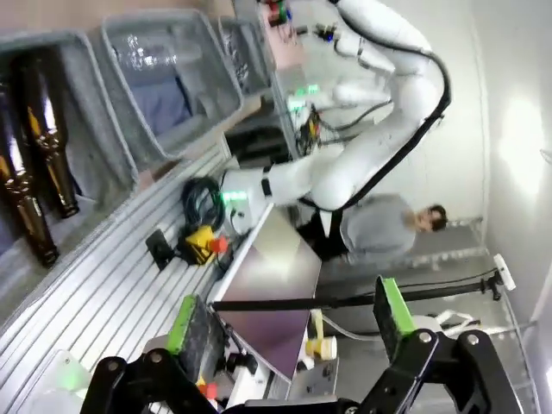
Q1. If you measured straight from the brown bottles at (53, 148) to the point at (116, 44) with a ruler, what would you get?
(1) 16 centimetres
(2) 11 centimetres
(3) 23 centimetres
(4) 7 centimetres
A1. (3)

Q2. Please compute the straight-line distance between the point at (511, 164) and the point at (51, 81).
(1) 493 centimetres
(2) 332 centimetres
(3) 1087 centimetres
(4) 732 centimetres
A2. (2)

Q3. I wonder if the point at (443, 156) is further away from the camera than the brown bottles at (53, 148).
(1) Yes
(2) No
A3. (1)

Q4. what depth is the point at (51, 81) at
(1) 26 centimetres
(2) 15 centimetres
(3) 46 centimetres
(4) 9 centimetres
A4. (1)

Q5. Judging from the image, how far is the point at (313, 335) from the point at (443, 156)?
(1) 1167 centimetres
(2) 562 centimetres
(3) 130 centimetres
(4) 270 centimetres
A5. (4)

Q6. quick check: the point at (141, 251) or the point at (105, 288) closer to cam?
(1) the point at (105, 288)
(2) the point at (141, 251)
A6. (1)

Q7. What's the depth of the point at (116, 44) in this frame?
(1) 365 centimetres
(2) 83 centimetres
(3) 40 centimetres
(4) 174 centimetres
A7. (3)

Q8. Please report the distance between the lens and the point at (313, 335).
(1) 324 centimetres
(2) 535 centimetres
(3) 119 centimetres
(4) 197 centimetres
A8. (3)

